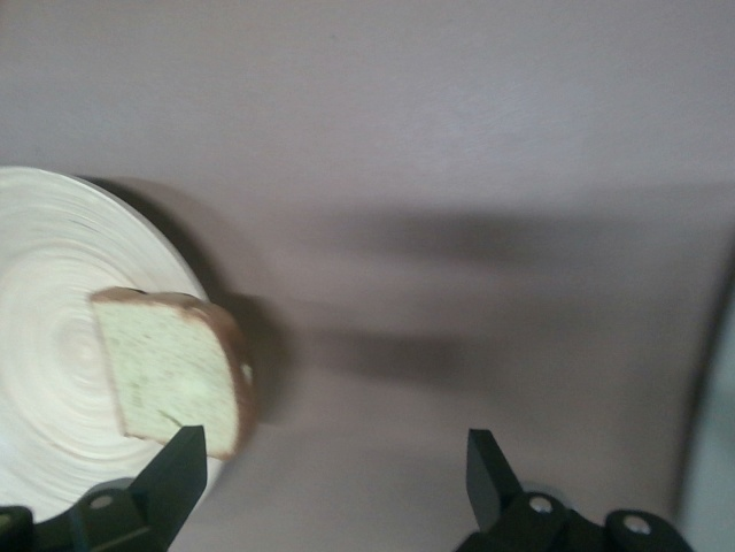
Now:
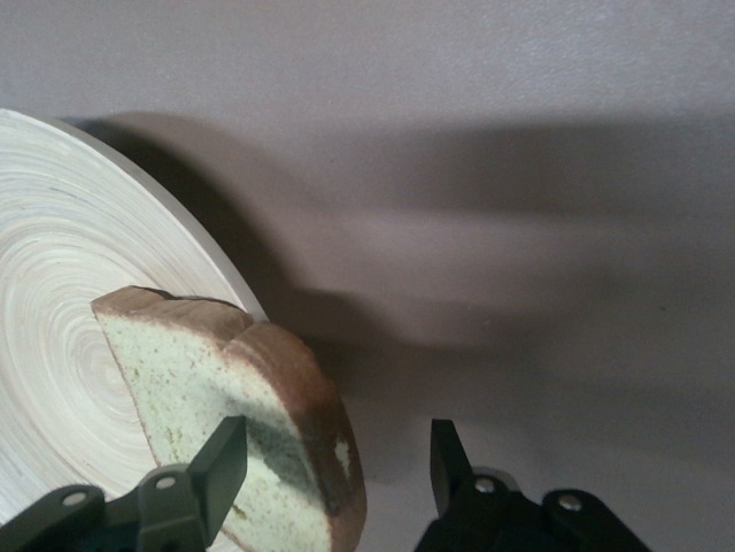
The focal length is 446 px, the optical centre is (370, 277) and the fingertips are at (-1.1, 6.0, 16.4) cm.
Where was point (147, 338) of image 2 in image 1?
[131, 314]
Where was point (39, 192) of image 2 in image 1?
[59, 222]
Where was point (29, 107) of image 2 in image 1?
[53, 166]
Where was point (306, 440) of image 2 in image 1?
[229, 361]
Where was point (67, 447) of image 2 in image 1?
[35, 413]
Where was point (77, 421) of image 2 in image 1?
[49, 391]
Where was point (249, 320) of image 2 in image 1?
[201, 302]
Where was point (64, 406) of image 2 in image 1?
[40, 380]
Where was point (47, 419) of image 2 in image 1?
[23, 390]
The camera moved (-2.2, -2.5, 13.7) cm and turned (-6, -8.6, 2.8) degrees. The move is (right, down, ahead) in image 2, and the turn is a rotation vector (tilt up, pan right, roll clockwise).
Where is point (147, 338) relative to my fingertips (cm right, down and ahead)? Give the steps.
Same point in image 1: (131, 314)
Lens distortion: small
Without the rotation = (131, 314) rotated by (6, 8.6, -2.8) degrees = (213, 276)
Parallax in x = 213 - 147 = 66 px
Pixels from centre = 213 - 370 = -157 px
Depth = (focal length * move right - pixels from centre * move ahead) / parallax = (446 * (-2.2) - (-157) * 13.7) / 66 = (-981.2 - (-2150.9)) / 66 = 1169.7 / 66 = 17.7 cm
Right of the camera = (x - centre x) * depth / focal length = (147 - 370) * 17.7 / 446 = -8.8 cm
Down from the camera = (y - centre y) * depth / focal length = (338 - 277) * 17.7 / 446 = 2.4 cm
From the fingertips = (right, down, depth) - fingertips = (-8.8, 2.4, 17.7) - (-1.1, 6.0, 16.4) = (-7.7, -3.6, 1.3) cm
Is that point where the fingertips would close? no
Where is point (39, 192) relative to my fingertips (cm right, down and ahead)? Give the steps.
Same point in image 1: (59, 222)
Lens distortion: small
Without the rotation = (59, 222) rotated by (6, 8.6, -2.8) degrees = (143, 193)
Parallax in x = 143 - 39 = 104 px
Pixels from centre = 143 - 370 = -227 px
Depth = (focal length * move right - pixels from centre * move ahead) / parallax = (446 * (-2.2) - (-227) * 13.7) / 104 = (-981.2 - (-3109.9)) / 104 = 2128.7 / 104 = 20.5 cm
Right of the camera ~ -15.4 cm
Down from the camera ~ -4.0 cm
From the fingertips = (right, down, depth) - fingertips = (-15.4, -4.0, 20.5) - (-1.1, 6.0, 16.4) = (-14.3, -10.0, 4.1) cm
Is that point where the fingertips would close? no
